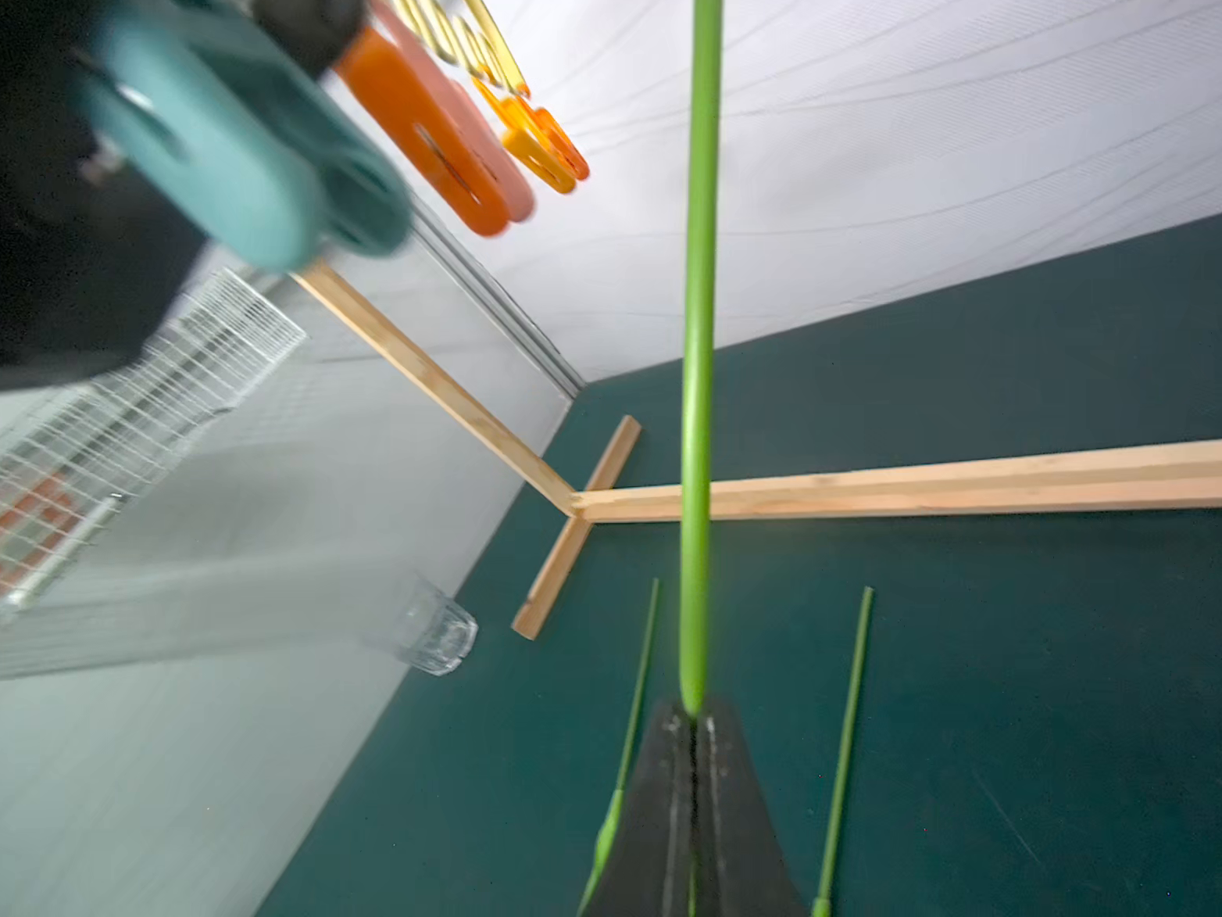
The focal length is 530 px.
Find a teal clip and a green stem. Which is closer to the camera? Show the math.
Teal clip: at (193, 91), depth ~ 5.6 cm
Green stem: at (860, 648), depth ~ 33.7 cm
Depths: 5.6 < 33.7
Closer: teal clip
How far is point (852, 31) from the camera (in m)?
0.437
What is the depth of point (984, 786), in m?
0.260
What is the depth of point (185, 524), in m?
0.553
